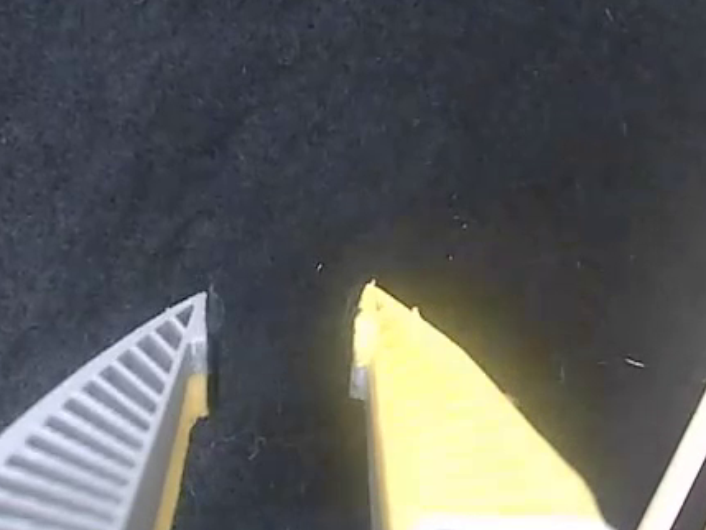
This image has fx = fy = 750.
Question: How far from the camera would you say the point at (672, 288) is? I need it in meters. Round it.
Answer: Looks like 0.18 meters.

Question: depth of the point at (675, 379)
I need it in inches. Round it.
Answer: Around 7 inches.

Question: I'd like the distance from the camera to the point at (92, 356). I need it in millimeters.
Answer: The point at (92, 356) sits about 153 millimeters away.

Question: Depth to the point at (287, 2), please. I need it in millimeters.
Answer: The depth is 160 millimeters.

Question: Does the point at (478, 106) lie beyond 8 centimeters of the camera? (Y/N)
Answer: Y

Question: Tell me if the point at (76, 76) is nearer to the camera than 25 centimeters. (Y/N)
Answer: Y

